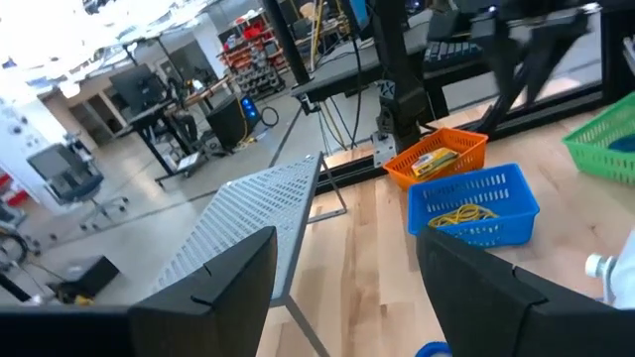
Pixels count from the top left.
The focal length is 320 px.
Identify whether the grey perforated stand near column 263, row 199 is left or right of the gripper in the image. Tell me briefly.
Answer: I'm going with left.
Project the fingertip-to-grey perforated stand near column 263, row 199 vector onto the approach axis: how long is it? Tell me briefly.
Answer: 364 millimeters or so.
